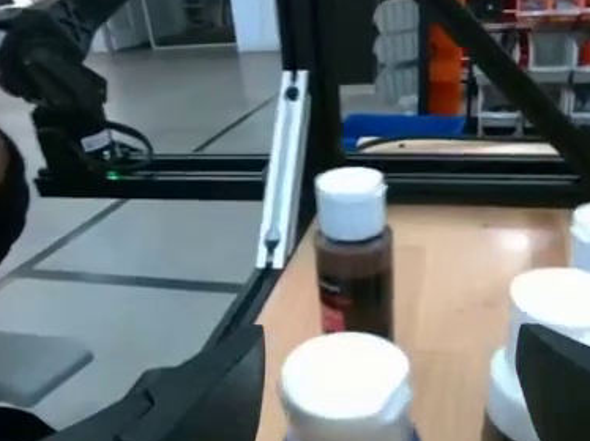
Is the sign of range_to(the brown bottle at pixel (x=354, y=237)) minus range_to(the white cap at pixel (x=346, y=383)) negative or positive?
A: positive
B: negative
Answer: A
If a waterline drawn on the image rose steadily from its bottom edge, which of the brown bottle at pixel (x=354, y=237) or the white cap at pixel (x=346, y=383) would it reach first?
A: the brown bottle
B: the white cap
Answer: B
